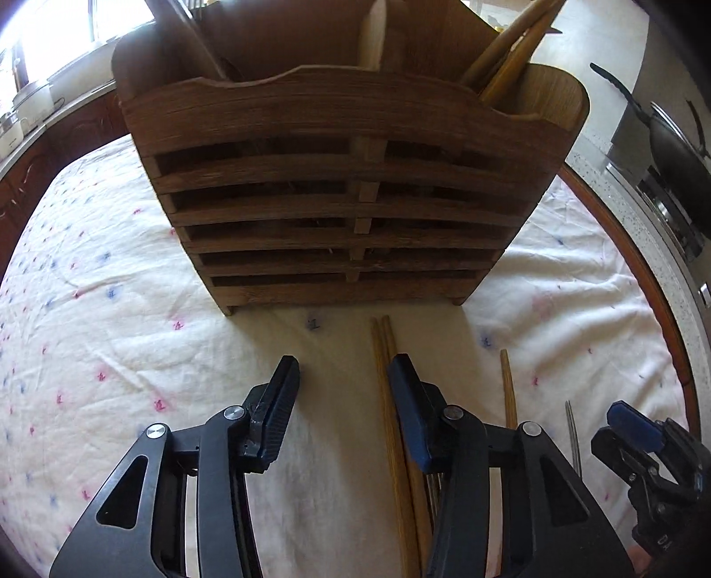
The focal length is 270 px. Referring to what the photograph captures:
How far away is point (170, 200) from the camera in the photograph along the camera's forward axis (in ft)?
0.243

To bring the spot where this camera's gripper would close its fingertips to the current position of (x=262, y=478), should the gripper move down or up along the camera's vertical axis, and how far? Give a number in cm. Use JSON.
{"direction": "down", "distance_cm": 4.6}

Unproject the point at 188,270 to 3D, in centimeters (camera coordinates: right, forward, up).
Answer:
(-9.5, 15.1, 1.3)

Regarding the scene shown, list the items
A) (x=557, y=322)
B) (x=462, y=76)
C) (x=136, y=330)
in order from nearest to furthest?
(x=462, y=76), (x=136, y=330), (x=557, y=322)

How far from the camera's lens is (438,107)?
5.8 cm

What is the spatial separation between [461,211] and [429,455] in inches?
3.25

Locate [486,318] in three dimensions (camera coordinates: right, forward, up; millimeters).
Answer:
(87, 150, -16)

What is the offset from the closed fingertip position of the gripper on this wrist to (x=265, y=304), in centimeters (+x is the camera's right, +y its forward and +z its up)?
(-4.0, 1.2, 2.8)

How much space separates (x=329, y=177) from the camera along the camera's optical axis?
0.077 metres

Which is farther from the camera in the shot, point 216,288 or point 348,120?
point 216,288

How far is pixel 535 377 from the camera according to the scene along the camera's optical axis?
13.0 cm

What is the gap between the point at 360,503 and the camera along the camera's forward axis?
0.093 metres

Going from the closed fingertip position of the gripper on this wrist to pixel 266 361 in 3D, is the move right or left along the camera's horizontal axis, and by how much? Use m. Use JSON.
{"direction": "left", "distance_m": 0.036}

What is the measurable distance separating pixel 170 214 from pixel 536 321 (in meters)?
0.209

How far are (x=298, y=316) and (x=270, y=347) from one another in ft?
0.073

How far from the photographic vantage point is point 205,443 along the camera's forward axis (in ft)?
0.206

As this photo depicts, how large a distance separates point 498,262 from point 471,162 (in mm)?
126

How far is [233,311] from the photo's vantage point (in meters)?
0.139

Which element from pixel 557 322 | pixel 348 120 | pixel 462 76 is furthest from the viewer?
pixel 557 322

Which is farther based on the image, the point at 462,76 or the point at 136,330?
the point at 136,330

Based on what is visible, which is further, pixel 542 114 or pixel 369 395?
pixel 369 395

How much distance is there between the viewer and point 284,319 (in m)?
0.139

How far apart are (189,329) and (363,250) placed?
0.329 ft

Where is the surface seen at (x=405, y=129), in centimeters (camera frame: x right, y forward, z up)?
(1.7, 6.4, 4.4)

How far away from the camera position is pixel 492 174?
0.253 ft

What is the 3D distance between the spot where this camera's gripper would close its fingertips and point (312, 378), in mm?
16

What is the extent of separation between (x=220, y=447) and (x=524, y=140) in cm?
13.1
